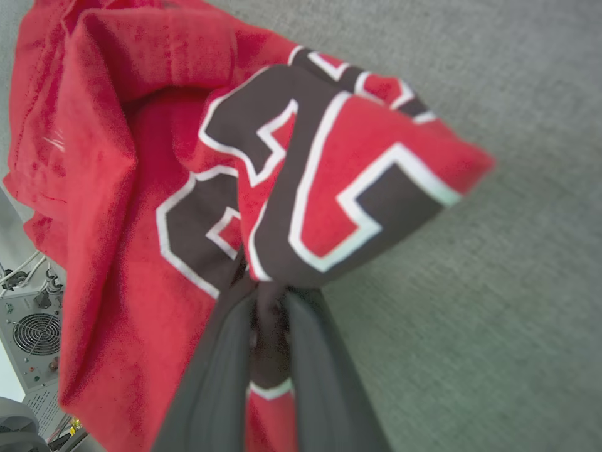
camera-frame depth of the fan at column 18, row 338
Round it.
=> Approx. 0.62m
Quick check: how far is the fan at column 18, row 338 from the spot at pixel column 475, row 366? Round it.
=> Approx. 0.90m
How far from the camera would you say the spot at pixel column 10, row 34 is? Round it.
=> Approx. 0.21m
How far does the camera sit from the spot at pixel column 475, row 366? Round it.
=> Approx. 0.10m
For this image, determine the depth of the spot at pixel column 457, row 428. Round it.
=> Approx. 0.10m
